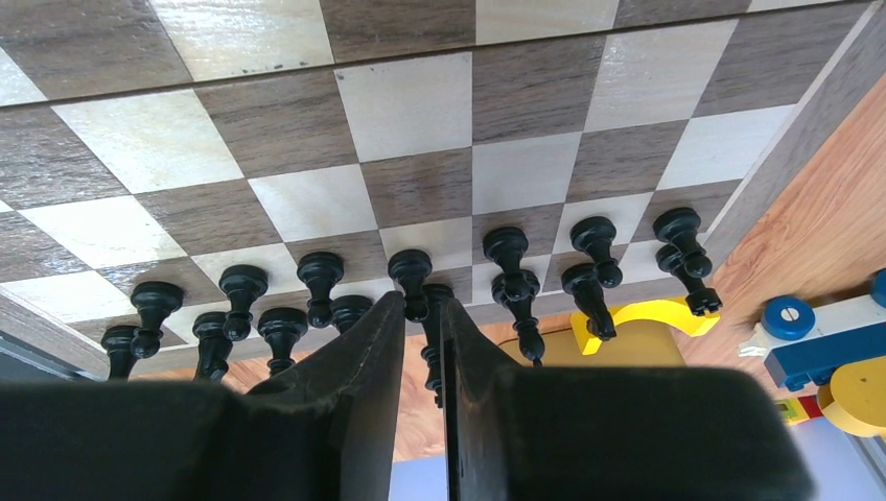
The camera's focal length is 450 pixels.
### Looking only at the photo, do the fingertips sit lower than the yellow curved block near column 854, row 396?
Nope.

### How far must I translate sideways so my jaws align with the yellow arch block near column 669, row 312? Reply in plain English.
Relative to the jaws, the side-to-side position of the yellow arch block near column 669, row 312 is 14.2 centimetres right.

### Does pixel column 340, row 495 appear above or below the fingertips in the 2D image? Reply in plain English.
In the 2D image, pixel column 340, row 495 is below the fingertips.

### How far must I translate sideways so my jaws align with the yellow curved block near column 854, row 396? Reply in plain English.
Relative to the jaws, the side-to-side position of the yellow curved block near column 854, row 396 is 25.6 centimetres right.

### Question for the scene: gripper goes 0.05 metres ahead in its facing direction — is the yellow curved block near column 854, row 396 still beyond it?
Nope

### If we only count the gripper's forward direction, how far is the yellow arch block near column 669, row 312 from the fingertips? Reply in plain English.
The approach-axis offset between the TCP and the yellow arch block near column 669, row 312 is 5.8 centimetres.

